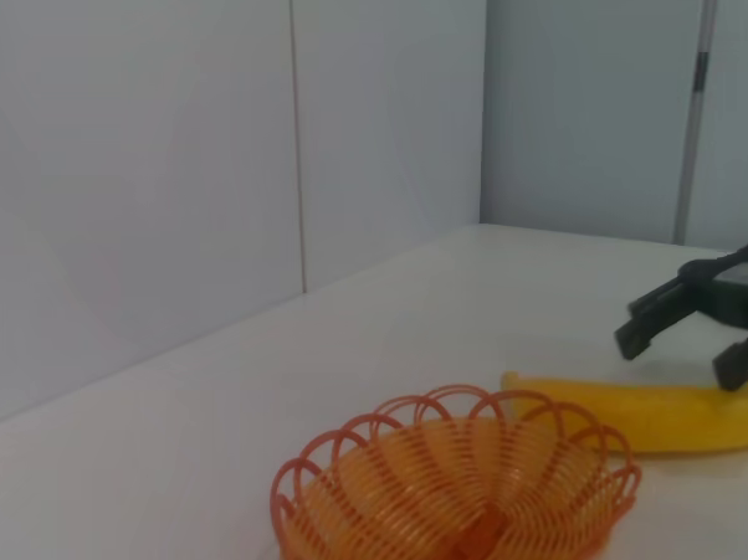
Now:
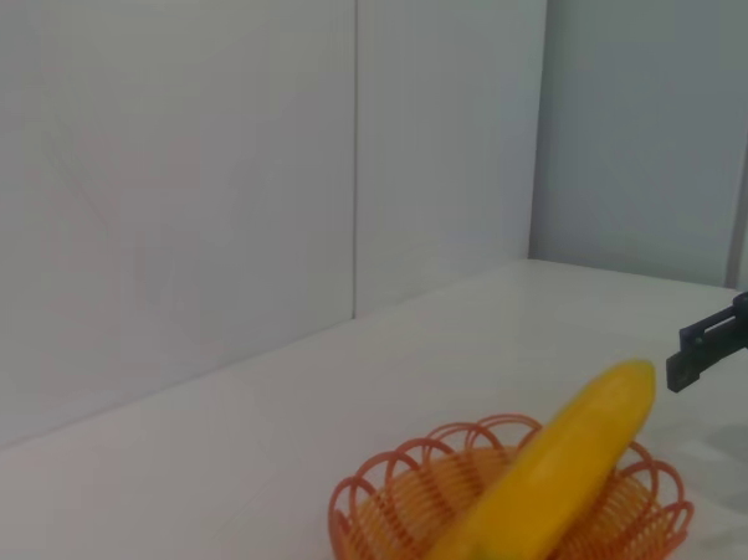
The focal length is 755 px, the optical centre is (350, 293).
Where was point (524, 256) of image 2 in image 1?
[476, 220]
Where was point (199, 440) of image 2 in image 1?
[140, 429]
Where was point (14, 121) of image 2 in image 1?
out of view
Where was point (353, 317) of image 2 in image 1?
[302, 291]
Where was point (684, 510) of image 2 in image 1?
[632, 475]
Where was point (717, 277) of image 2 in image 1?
[665, 234]
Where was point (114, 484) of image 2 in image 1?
[50, 481]
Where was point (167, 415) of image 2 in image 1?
[107, 404]
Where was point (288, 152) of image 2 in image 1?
[224, 124]
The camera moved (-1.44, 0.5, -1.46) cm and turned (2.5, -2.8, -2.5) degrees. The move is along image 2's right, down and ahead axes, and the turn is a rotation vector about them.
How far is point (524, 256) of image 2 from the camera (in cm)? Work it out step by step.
Same point in image 1: (476, 220)
Lens distortion: small
Without the rotation = (476, 220) rotated by (-2.5, 2.8, 2.5) degrees = (516, 259)
Disparity in x = 516 − 524 = -8 px, too small to triangulate
Depth ≈ 102.1 cm
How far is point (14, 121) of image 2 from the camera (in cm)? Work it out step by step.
Same point in image 1: out of view, so can't triangulate
Depth ≈ 44.0 cm
